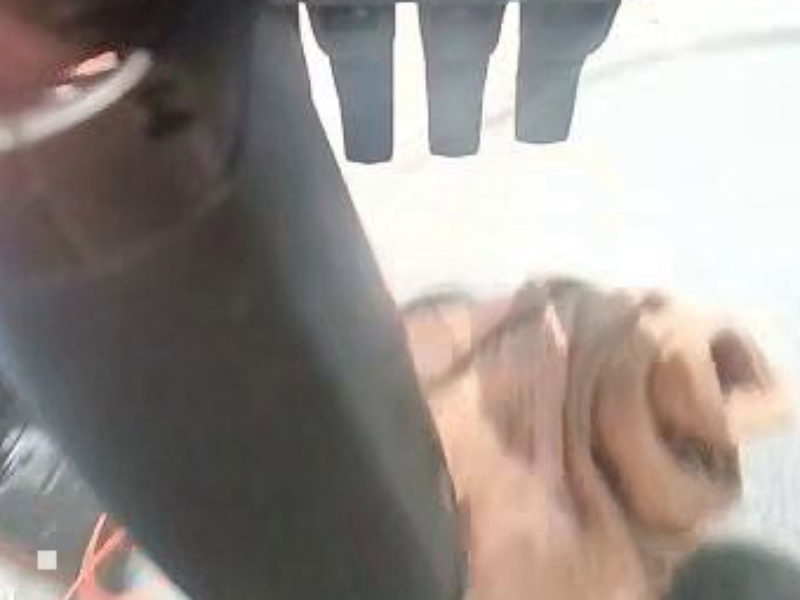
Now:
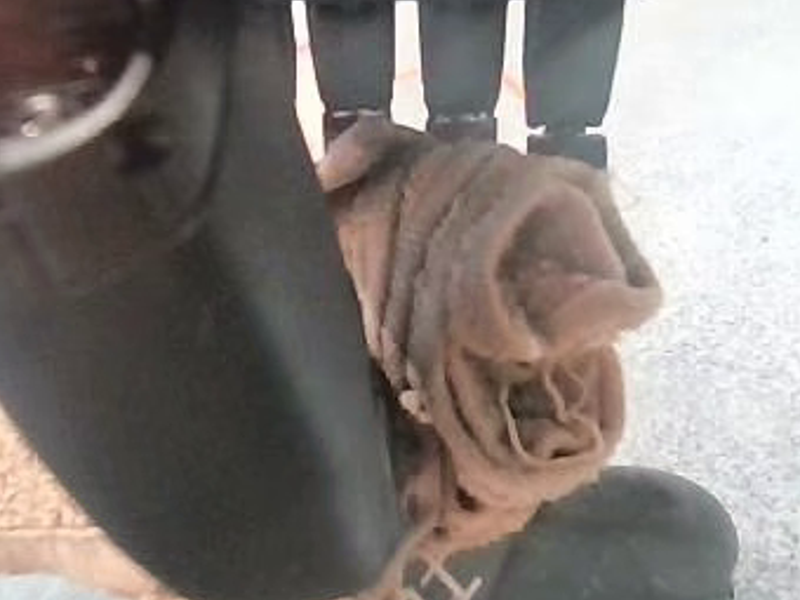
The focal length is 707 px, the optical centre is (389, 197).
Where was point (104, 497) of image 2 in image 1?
on the gripper
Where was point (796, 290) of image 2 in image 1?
out of view
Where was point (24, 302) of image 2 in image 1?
on the gripper
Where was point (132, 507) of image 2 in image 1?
on the gripper
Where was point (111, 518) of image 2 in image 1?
on the gripper
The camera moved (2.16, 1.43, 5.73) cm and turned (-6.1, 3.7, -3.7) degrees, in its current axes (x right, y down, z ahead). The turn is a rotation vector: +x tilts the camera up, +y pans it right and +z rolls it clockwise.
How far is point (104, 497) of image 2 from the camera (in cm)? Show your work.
In image 1: it moves with the camera, so can't triangulate
Estimated depth: about 8.7 cm
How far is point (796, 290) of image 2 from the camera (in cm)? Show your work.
In image 1: out of view, so can't triangulate
Estimated depth: about 51.8 cm
